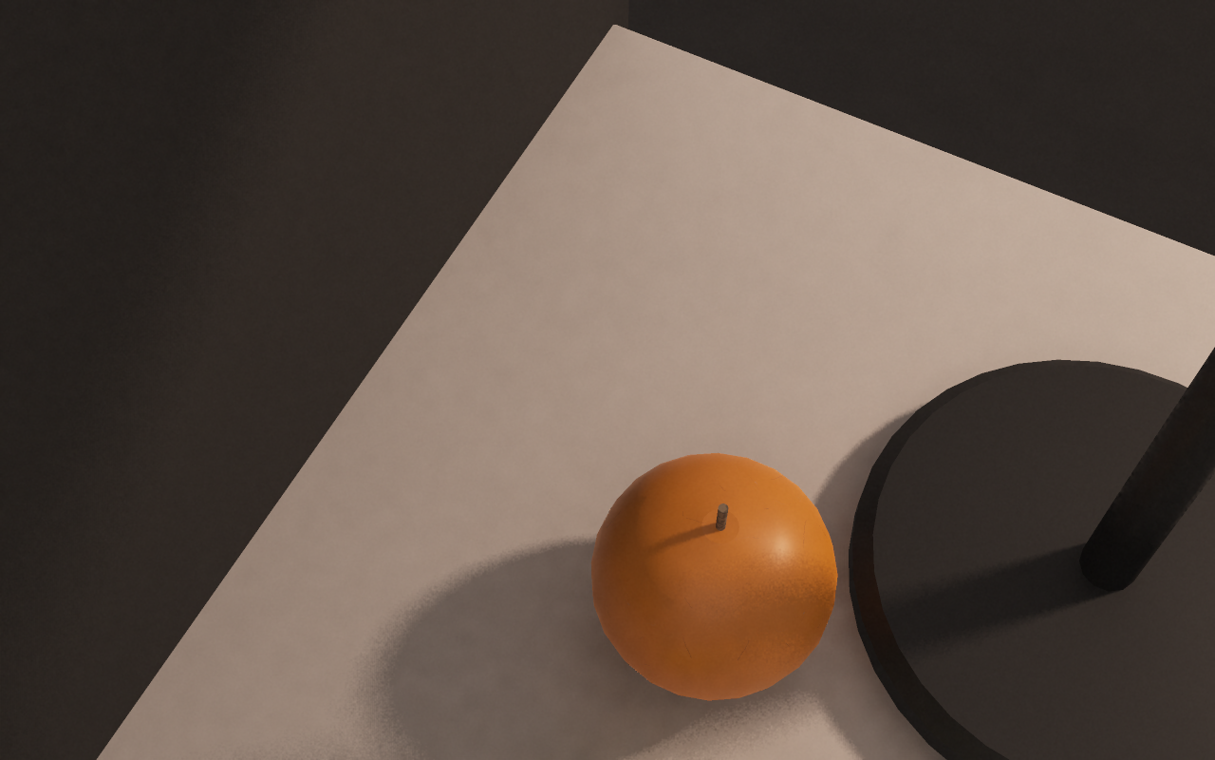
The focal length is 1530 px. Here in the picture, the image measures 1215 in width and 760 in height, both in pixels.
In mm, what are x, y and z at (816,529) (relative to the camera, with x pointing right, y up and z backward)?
(53, -38, -392)

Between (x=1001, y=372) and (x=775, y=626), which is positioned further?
(x=1001, y=372)

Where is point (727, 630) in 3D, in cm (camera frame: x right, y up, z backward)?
(2.9, -6.1, -37.6)

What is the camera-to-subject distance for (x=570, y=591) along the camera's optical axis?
43.6cm

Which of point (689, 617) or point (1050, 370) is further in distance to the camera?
point (1050, 370)

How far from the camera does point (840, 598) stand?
0.435 m

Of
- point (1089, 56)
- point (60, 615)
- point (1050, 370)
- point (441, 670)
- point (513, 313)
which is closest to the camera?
point (60, 615)

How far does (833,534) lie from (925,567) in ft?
0.110

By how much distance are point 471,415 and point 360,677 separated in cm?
8.7

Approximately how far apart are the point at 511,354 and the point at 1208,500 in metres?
0.208

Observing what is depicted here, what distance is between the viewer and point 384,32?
1.283 ft

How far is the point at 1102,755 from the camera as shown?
15.48 inches

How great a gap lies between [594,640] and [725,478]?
70mm

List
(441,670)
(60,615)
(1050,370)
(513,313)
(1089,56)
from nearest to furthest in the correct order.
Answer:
(60,615), (441,670), (1050,370), (513,313), (1089,56)

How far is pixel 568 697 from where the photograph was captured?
419mm

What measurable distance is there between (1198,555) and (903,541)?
3.19 inches

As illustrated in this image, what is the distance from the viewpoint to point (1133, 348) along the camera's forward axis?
47.8 centimetres

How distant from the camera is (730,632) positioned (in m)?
0.376

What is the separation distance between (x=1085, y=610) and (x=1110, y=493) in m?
0.037

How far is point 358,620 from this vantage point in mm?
431

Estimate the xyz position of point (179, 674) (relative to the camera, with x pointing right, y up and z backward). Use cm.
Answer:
(-11.8, -8.1, -42.3)

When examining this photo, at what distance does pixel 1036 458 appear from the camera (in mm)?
437
